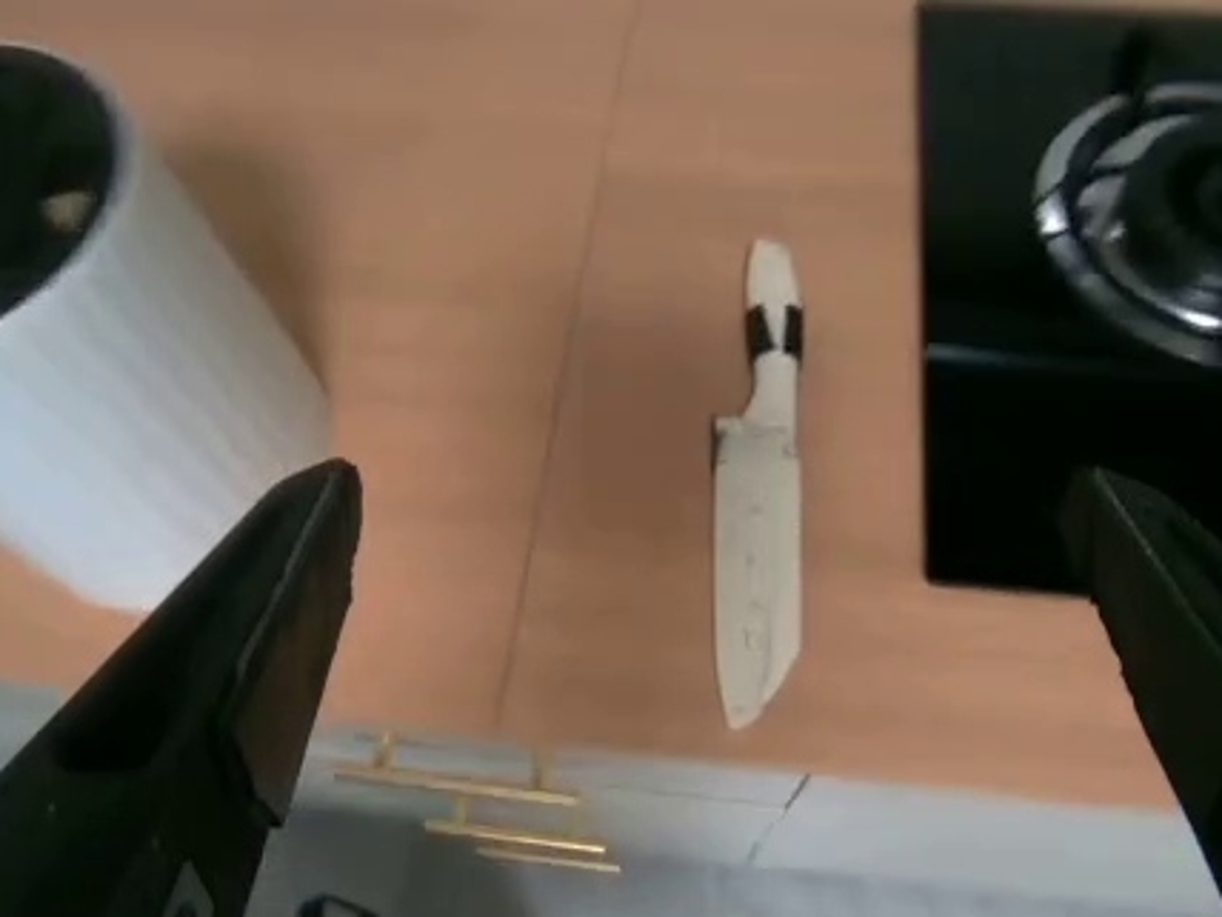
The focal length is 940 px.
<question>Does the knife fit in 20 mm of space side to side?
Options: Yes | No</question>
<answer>No</answer>
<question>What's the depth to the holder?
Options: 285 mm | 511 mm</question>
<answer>285 mm</answer>
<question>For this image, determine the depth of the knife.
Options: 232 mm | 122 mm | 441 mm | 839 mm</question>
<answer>441 mm</answer>
